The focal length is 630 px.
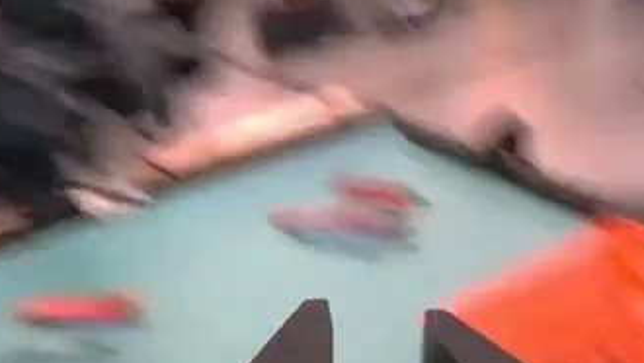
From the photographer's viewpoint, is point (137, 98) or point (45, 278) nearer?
point (137, 98)

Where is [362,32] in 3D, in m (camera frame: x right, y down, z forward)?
(0.269, -1.000, 4.339)

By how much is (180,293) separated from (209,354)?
8.5cm

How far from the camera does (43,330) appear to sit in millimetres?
469

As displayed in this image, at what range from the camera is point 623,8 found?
3982 millimetres

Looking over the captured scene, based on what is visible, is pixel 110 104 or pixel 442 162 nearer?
pixel 110 104

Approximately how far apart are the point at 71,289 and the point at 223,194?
18.4 cm

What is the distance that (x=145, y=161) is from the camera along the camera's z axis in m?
0.700

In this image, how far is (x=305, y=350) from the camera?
0.084 m

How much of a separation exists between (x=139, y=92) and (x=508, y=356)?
0.985 feet

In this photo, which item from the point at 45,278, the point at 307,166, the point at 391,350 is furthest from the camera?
the point at 307,166

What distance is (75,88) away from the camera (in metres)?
0.360

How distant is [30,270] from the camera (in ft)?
1.825

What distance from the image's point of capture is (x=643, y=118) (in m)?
2.679

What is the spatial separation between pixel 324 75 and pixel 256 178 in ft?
10.347

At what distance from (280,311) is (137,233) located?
8.19 inches

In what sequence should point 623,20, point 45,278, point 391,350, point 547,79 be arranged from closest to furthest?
point 391,350 → point 45,278 → point 547,79 → point 623,20

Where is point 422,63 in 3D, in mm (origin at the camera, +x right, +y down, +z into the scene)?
(583, -680, 3726)

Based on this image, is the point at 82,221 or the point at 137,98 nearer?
the point at 137,98

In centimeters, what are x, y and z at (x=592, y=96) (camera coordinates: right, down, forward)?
(125.8, -39.2, 296.4)

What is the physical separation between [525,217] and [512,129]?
12.2 centimetres

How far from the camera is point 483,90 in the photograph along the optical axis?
3138 mm

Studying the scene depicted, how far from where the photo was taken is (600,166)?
2.306 metres
